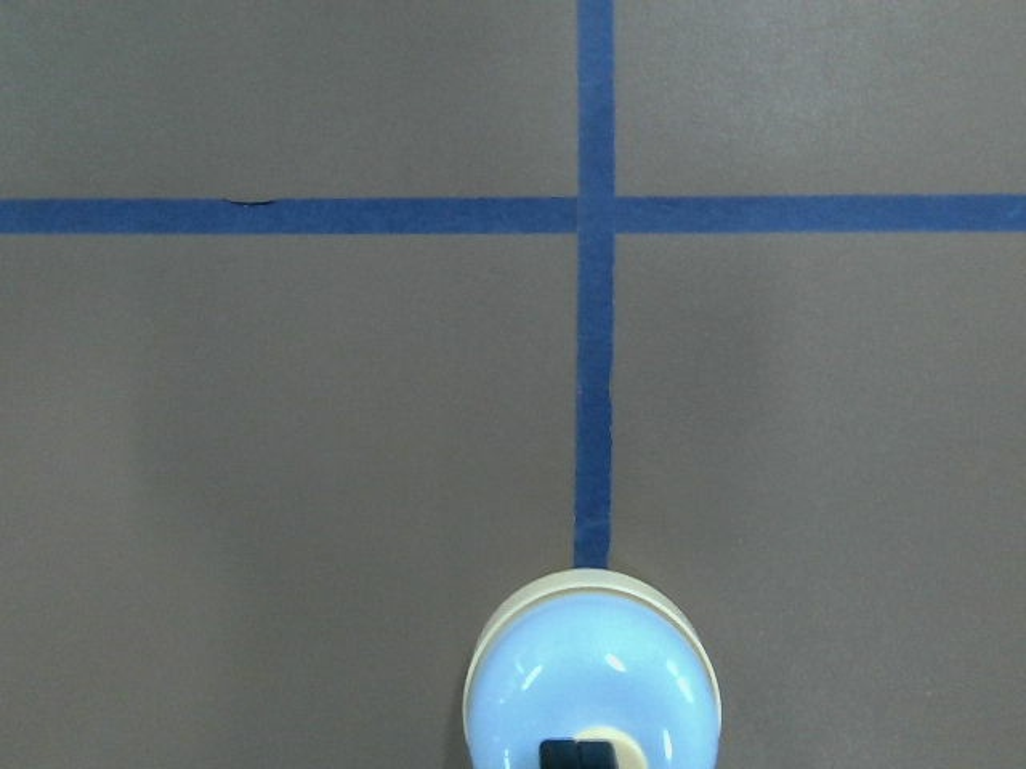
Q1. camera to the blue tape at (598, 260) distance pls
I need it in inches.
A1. About 7.8 inches.

